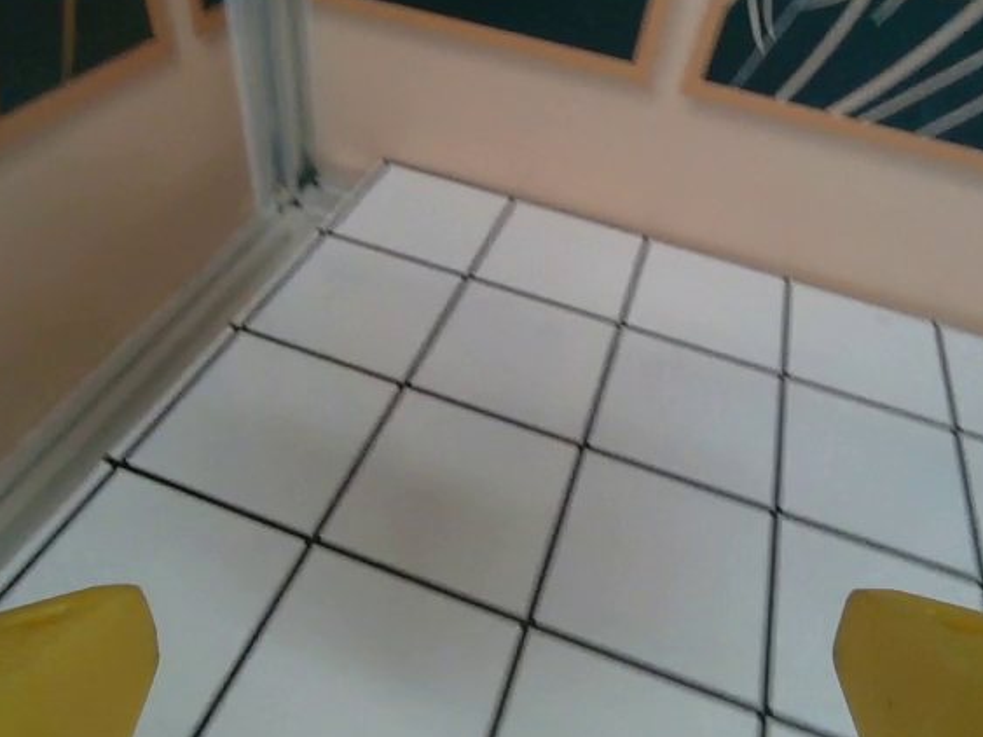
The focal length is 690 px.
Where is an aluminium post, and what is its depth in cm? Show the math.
Pixel: (271, 70)
Endpoints: (237, 86), (310, 77)
Span in pixels = sqrt((310 - 237)^2 + (86 - 77)^2) = 74 px
Actual span: about 5.2 cm
Depth = focal length * actual span / span in pixels = 690 * 5.2 / 74 = 48.5 cm
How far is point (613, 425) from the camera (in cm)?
36.7
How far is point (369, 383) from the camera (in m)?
0.368
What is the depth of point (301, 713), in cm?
25.4
